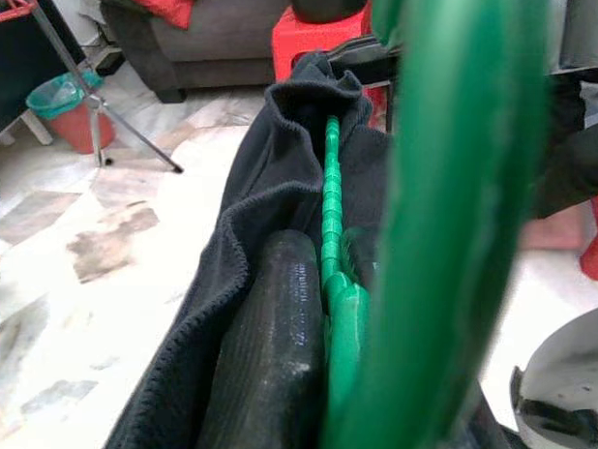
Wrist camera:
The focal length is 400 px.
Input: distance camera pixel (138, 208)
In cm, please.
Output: 140.6 cm
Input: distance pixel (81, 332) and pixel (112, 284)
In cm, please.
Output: 16.0 cm
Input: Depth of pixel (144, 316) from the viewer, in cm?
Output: 110.0 cm
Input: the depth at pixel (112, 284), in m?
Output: 1.200 m
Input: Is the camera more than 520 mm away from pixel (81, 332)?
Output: yes
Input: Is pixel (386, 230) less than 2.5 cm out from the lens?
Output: no
